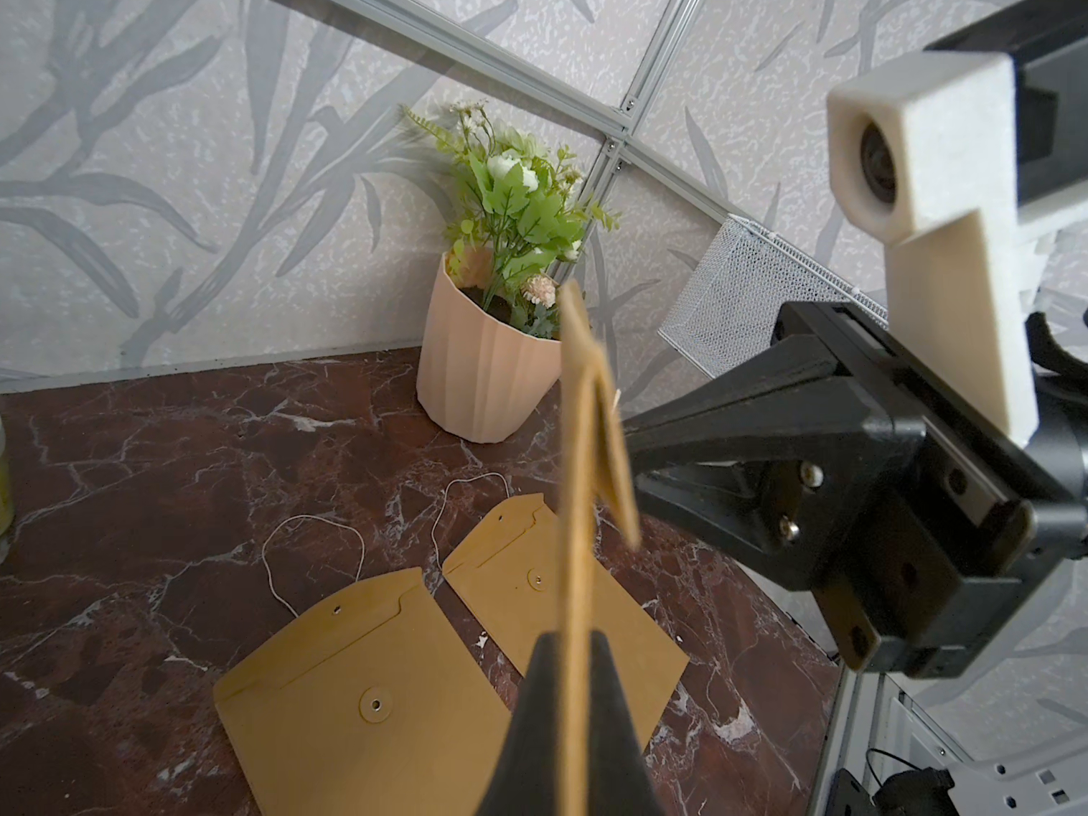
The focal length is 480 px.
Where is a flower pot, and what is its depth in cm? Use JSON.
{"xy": [486, 369], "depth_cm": 55.9}
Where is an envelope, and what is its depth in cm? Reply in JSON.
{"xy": [362, 713], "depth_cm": 36.4}
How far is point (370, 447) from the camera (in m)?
0.556
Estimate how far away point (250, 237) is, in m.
0.521
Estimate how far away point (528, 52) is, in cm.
61.6
